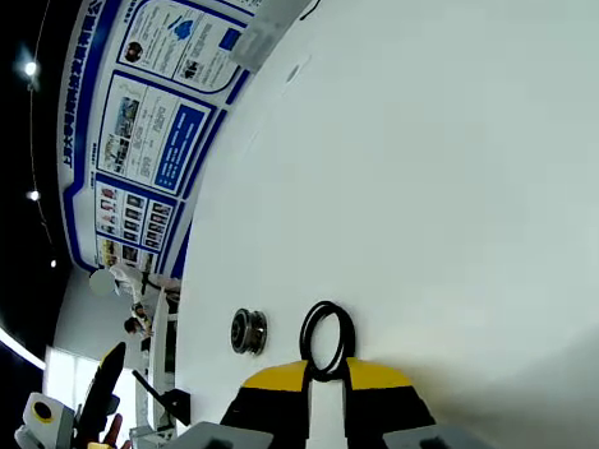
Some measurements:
> which of the spot at pixel (322, 355) and the spot at pixel (179, 218) does the camera see from farther away
The spot at pixel (179, 218).
> which of the spot at pixel (183, 69) and the spot at pixel (179, 408) does the camera see from farther away
The spot at pixel (183, 69).
> which of the spot at pixel (210, 29) and the spot at pixel (374, 202) does the camera see from farther away
The spot at pixel (210, 29).
> Based on this photo, what's the distance between the spot at pixel (210, 29) and the spot at pixel (179, 218)? Measure in cm. Roughly is fine. Don't use digits.
Two hundred sixteen centimetres.
> Not the pixel distance, the real one: how far is the spot at pixel (374, 202) from the spot at pixel (179, 408)? Measure in cm. Roughly is fine. Don't use digits.
Fifty-three centimetres.
> Find the distance between the spot at pixel (331, 259) and the camera. Measure in cm. Roughly is fine. Don't use digits.
Seventeen centimetres.
